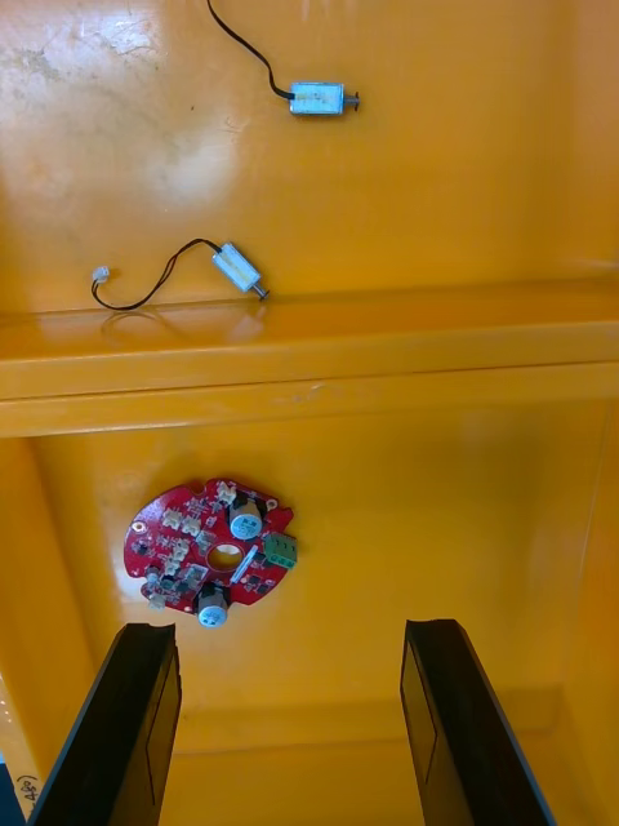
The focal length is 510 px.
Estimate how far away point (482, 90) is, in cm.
20.8
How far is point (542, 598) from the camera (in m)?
0.303
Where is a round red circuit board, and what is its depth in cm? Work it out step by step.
Location: (208, 549)
Edge pixels: (142, 595), (278, 499)
Size in pixels = sqrt((278 - 142)^2 + (595 - 499)^2) = 166 px
Real size: about 9.5 cm
Depth = focal length * real size / size in pixels = 510 * 9.5 / 166 = 29.2 cm
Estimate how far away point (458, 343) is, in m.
0.180
